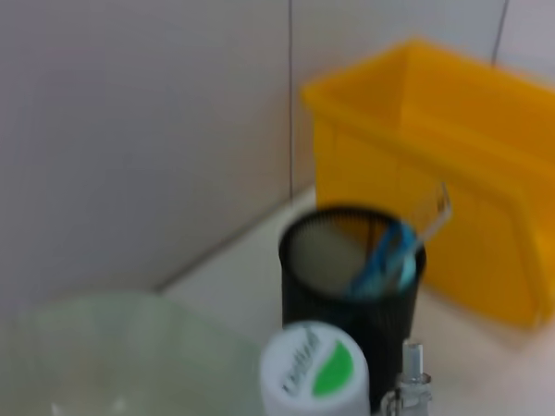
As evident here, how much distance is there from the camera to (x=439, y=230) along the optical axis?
15.57 inches

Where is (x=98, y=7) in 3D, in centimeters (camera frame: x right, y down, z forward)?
(-9.6, -10.8, 30.7)

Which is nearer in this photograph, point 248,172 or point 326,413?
point 326,413

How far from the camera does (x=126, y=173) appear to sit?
0.367 meters

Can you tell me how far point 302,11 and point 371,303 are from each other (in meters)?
0.251

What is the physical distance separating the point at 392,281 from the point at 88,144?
194 millimetres

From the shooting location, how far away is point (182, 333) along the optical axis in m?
0.358

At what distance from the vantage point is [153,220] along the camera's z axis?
0.404 m

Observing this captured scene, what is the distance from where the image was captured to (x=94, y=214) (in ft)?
1.188

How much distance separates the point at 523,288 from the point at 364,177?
0.438ft

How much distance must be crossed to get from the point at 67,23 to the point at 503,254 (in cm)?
29.0

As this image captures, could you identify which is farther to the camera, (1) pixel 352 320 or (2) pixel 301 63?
(2) pixel 301 63

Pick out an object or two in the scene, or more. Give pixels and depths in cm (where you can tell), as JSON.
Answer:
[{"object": "trash can", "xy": [468, 172], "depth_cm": 34.6}, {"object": "pen holder", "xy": [350, 285]}, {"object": "bottle cap", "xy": [314, 371], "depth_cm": 16.9}]

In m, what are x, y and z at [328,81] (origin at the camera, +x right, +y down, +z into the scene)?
(0.040, -0.099, 0.444)

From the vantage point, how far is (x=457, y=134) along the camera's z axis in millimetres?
495

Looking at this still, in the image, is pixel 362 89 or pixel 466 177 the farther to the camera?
pixel 362 89

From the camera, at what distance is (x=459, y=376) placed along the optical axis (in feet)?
1.216

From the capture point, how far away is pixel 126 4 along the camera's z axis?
1.045 ft
